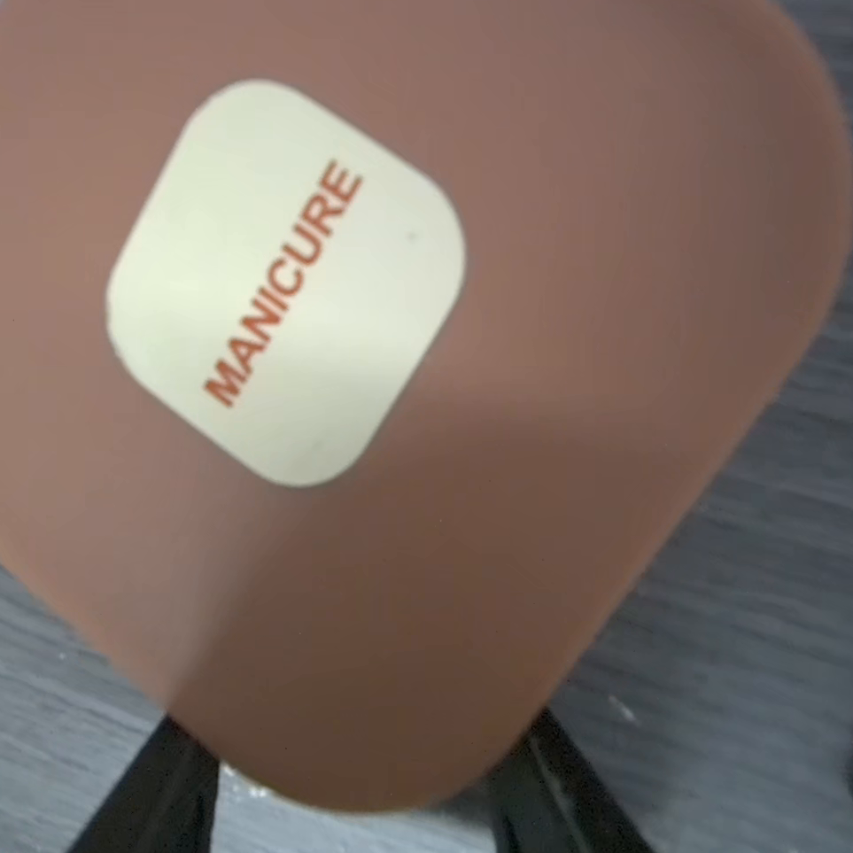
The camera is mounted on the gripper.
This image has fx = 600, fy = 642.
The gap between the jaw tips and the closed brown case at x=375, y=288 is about 65 millimetres.
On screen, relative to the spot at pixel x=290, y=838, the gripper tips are higher.
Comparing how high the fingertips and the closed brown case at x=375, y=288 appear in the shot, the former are lower.
